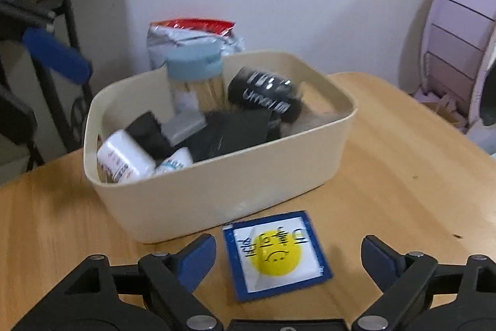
If the smiley-face packet at pixel (274, 254) is struck on the side facing toward the jar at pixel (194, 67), which way does it get knocked from the camera's view, left or right?
right
A vertical partition drawn in the image halfway between the jar and the smiley-face packet at pixel (274, 254) splits the picture in two. Which part holds the smiley-face packet at pixel (274, 254): right or left?
right
Sweeping your gaze up the frame from its lower edge, which would you notice first, the jar or the smiley-face packet at pixel (274, 254)?
the smiley-face packet
If this image were a map with north pointing down, which of the jar or the smiley-face packet at pixel (274, 254) would lie further north?
the smiley-face packet
